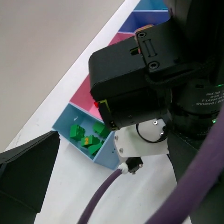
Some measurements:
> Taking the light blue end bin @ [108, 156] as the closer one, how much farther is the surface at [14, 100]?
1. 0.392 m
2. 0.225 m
2.
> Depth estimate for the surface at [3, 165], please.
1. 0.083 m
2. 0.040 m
1.
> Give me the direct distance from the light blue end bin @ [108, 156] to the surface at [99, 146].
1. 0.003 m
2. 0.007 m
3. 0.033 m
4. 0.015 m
3.
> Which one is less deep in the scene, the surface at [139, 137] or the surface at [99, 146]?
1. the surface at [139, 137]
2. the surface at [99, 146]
1.
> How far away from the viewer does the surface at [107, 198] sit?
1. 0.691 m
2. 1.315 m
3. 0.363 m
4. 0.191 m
3.
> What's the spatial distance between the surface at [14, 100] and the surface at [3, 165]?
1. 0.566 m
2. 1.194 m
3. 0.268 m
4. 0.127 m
1.
